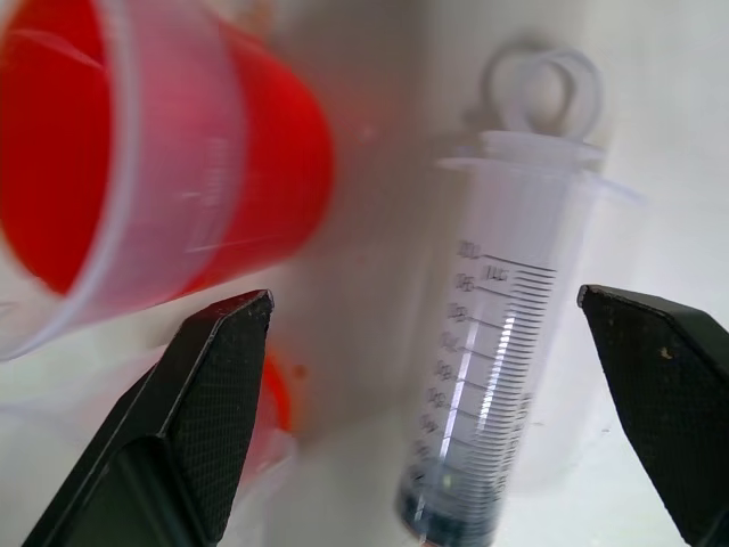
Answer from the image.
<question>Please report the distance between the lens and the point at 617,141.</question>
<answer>The distance from the camera to the point at 617,141 is 12.2 cm.</answer>
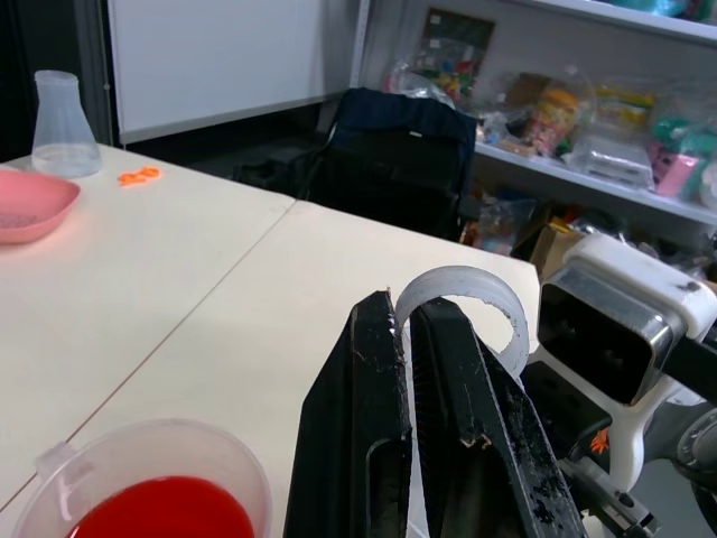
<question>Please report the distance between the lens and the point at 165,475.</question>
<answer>The distance from the camera to the point at 165,475 is 23.1 cm.</answer>
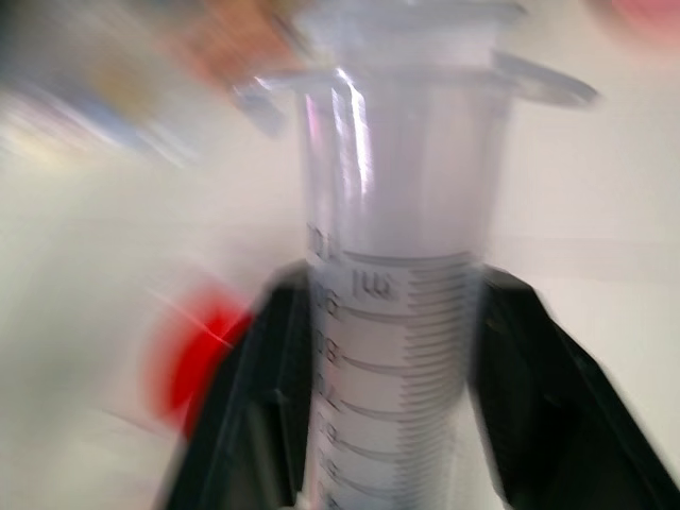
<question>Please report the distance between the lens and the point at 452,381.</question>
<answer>The distance from the camera to the point at 452,381 is 8.2 cm.</answer>
